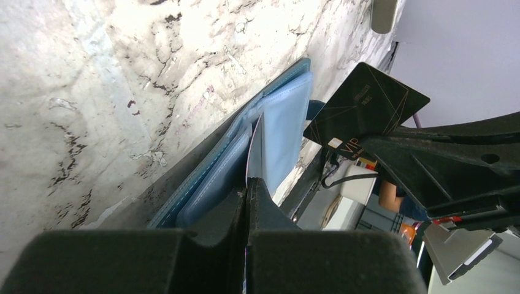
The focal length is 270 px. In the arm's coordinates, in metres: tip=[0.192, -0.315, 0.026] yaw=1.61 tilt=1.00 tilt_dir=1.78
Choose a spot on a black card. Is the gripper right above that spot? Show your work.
Black card: at (373, 103)
Going straight down, the gripper lands at: (224, 171)
Error right in the image ~ 0.096 m
Error up in the image ~ 0.015 m
Image right, in the arm's axes = (cos(yaw), sin(yaw)) = (cos(1.61), sin(1.61)) = (-0.039, 0.999)
Image up, in the arm's axes = (-sin(yaw), cos(yaw)) = (-0.999, -0.039)
Move = error right * image right + error up * image up = 0.096 * (-0.039, 0.999) + 0.015 * (-0.999, -0.039) = (-0.019, 0.095) m
Target = tip + move = (0.192, -0.315) + (-0.019, 0.095) = (0.173, -0.220) m
Length of the move = sqrt((-0.019)**2 + 0.095**2) = 0.097 m
Lined up (within 0.02 m)? 0.097 >= 0.02, so no
